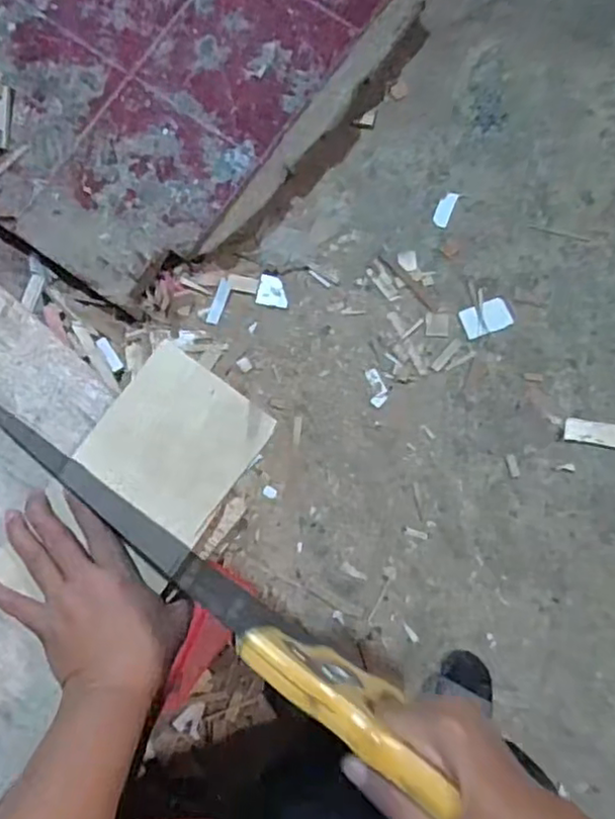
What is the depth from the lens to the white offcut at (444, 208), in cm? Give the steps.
Opposite edges: (452, 192), (437, 227)
Real size across the line of sight ≈ 7.3 cm
Apparent size = √((452 − 437)² + (227 − 192)²) = 38 px
Focal length ≈ 640 px
Distance from the camera = focal length × real size ÷ apparent size = 640 × 7.3 ÷ 38 = 122.9 cm
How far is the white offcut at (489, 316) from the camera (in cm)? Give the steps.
Opposite edges: (462, 328), (509, 309)
Real size across the line of sight ≈ 9.5 cm
Apparent size = √((509 − 462)² + (328 − 309)²) = 51 px
Distance from the camera = focal length × real size ÷ apparent size = 640 × 9.5 ÷ 51 = 119.2 cm
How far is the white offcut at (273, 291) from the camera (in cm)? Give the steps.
Opposite edges: (271, 275), (271, 307)
Real size across the line of sight ≈ 6.3 cm
Apparent size = 307 − 275 = 32 px
Distance from the camera = focal length × real size ÷ apparent size = 640 × 6.3 ÷ 32 = 126.0 cm
